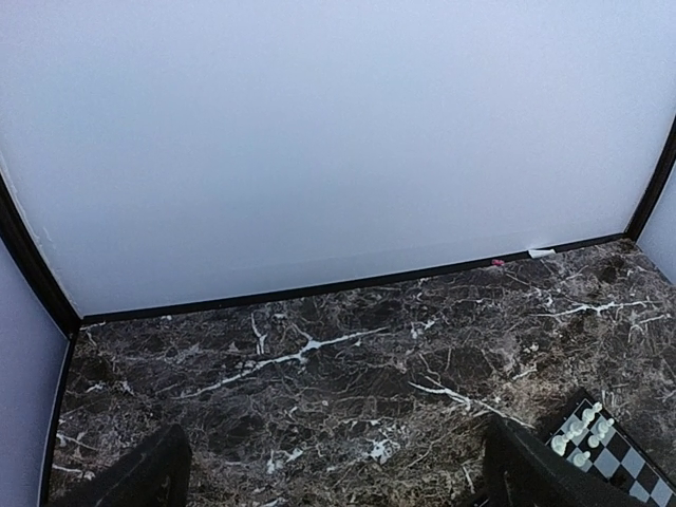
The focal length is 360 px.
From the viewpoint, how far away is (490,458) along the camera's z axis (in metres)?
0.085

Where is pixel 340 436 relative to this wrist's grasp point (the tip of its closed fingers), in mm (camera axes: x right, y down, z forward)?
(10, 145, 271)

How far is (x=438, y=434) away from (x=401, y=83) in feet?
1.325

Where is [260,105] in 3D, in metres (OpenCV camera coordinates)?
(-0.076, -0.165, 0.373)

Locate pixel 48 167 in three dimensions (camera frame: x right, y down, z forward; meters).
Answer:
(-0.346, -0.108, 0.346)

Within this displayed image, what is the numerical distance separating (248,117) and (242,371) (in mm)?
301

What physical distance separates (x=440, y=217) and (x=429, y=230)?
29 millimetres

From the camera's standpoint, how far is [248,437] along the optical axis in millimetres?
360

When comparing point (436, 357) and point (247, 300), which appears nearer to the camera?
point (436, 357)

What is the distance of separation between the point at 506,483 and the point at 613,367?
1.654ft

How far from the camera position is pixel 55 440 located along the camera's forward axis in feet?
1.064

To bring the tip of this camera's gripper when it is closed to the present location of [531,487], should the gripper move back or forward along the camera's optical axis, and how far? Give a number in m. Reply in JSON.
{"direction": "back", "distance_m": 0.029}

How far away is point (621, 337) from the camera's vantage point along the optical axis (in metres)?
0.441

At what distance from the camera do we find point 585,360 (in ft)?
1.370

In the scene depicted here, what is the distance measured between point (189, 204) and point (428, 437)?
0.397m

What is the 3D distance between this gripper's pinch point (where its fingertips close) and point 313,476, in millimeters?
294

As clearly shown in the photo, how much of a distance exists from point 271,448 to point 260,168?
0.321 metres

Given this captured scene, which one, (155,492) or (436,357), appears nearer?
(155,492)

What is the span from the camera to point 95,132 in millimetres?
341

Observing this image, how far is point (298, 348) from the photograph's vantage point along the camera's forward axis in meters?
0.455

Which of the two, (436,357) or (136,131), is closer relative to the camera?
(136,131)

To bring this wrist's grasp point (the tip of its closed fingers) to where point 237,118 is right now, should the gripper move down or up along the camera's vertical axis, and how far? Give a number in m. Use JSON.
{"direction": "up", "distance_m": 0.205}

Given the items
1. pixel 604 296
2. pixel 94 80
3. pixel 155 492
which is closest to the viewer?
pixel 155 492

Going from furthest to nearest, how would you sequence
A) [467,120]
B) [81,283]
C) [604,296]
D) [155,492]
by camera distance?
[604,296]
[81,283]
[467,120]
[155,492]

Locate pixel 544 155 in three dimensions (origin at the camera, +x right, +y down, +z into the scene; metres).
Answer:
(0.344, -0.158, 0.495)

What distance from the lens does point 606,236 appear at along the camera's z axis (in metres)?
0.671

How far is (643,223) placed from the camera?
64.2 cm
